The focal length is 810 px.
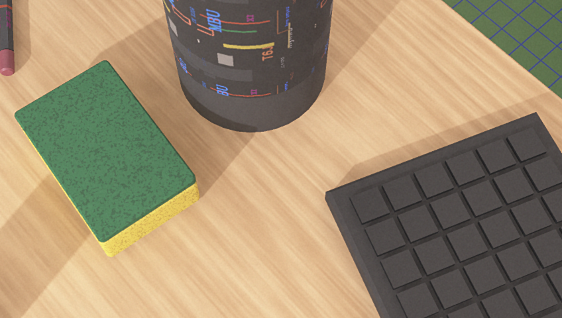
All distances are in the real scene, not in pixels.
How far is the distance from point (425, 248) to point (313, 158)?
8.3 centimetres

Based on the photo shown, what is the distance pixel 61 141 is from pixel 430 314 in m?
0.211

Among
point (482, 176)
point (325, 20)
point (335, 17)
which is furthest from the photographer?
point (335, 17)

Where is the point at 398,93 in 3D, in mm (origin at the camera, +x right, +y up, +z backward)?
(69, 38, -476)

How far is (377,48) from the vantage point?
0.490m

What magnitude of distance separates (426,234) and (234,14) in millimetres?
154

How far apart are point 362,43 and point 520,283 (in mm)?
171

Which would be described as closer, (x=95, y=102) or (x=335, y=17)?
(x=95, y=102)

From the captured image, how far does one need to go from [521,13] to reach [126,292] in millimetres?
1389

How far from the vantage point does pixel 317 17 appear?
391 millimetres

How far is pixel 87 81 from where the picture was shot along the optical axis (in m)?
0.444

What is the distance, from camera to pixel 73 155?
1.395ft

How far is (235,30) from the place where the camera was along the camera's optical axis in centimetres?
37.2

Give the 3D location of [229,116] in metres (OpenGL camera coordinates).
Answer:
(-0.029, 0.023, -0.451)

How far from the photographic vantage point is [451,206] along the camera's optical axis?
1.404 ft

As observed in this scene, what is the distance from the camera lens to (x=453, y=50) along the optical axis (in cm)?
49.0

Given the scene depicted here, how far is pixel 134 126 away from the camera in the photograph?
1.419 ft

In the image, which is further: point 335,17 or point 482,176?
point 335,17

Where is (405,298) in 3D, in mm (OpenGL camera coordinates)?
(62, -70, -406)

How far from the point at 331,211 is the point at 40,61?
197 mm

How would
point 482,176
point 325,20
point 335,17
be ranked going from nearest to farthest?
point 325,20 → point 482,176 → point 335,17

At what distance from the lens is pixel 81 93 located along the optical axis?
441mm
